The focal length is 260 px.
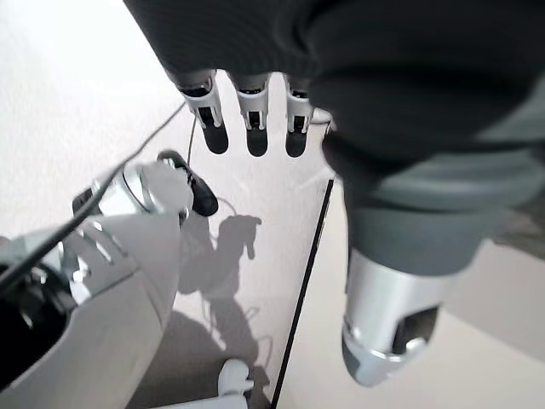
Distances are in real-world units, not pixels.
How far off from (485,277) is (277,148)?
1.834 feet

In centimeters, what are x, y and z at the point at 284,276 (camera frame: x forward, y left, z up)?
(85.8, -5.8, -17.0)

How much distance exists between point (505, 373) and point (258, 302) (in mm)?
604

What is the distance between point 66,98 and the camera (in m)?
0.576

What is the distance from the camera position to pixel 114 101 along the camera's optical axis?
60.6 centimetres

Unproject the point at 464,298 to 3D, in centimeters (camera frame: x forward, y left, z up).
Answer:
(42.6, -31.8, -12.0)

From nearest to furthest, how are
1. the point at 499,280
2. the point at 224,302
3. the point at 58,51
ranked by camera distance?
the point at 499,280 → the point at 58,51 → the point at 224,302

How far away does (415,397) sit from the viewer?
1.571 ft

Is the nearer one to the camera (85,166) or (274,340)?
(85,166)

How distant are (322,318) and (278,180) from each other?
0.432 metres

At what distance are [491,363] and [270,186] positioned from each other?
1.965 feet

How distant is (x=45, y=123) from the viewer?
0.575m

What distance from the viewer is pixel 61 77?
56.4cm

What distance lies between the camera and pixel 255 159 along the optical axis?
74.9cm

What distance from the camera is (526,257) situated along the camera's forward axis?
0.359 m

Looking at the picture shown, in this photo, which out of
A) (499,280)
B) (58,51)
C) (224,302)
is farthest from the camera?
(224,302)

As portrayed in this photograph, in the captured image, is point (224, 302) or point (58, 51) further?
point (224, 302)

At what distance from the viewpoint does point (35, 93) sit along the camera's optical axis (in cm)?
55.6

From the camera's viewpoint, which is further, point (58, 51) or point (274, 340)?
point (274, 340)

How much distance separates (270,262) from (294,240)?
0.103 meters

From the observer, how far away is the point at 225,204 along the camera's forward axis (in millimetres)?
751

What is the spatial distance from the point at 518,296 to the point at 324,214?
0.517m

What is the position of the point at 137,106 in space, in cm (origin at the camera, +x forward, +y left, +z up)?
(62.2, 30.4, 27.5)
